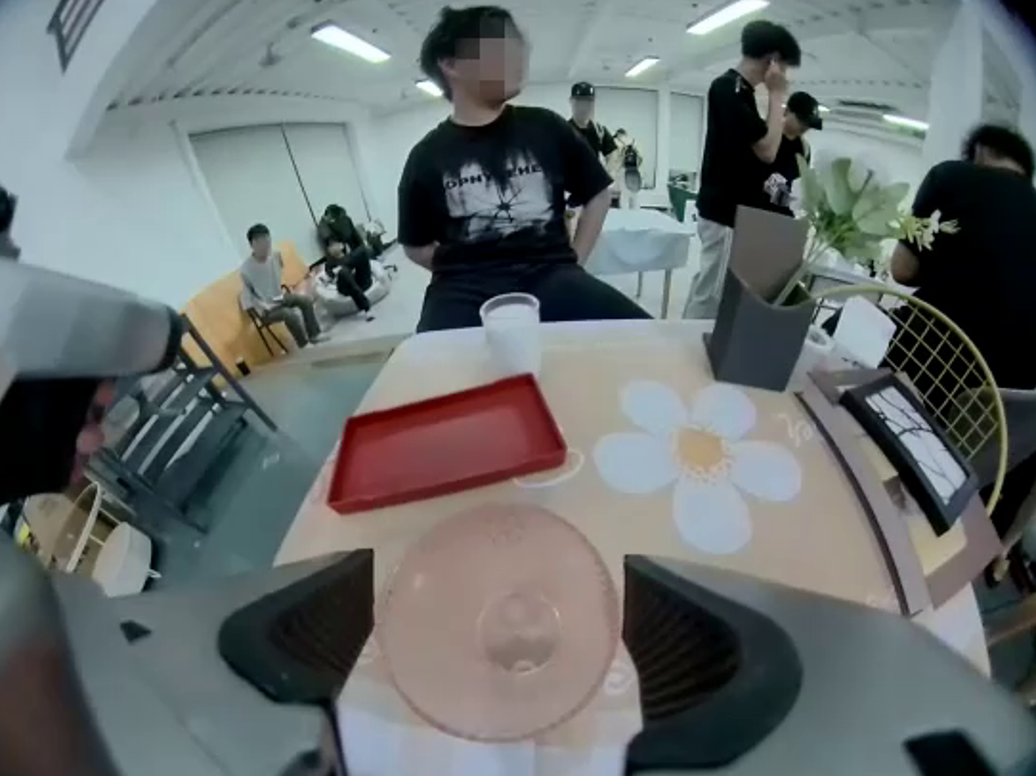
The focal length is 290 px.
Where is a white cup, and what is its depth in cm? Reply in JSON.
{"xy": [509, 329], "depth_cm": 25.3}
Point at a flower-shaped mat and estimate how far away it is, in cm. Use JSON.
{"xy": [700, 459], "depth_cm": 19.9}
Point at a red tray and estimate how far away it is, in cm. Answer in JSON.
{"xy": [448, 444], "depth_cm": 25.1}
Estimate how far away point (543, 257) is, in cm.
66.6
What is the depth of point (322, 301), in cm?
250.9
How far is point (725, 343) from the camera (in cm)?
23.7
